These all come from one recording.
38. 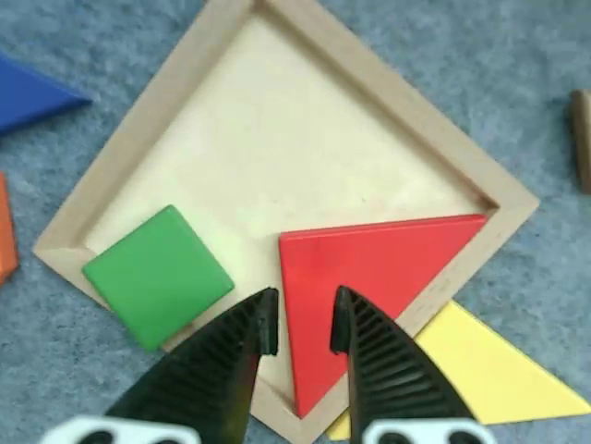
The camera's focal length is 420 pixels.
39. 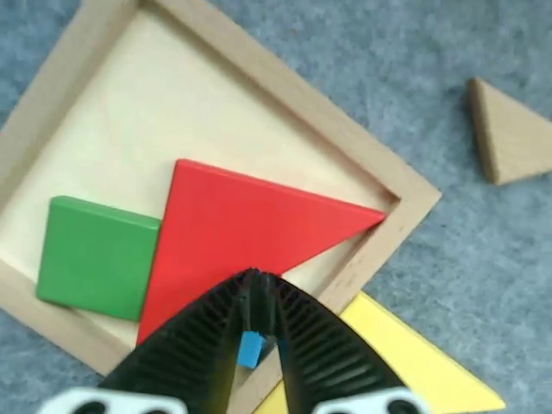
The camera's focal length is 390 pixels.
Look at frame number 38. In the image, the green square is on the left.
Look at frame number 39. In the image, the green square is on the left.
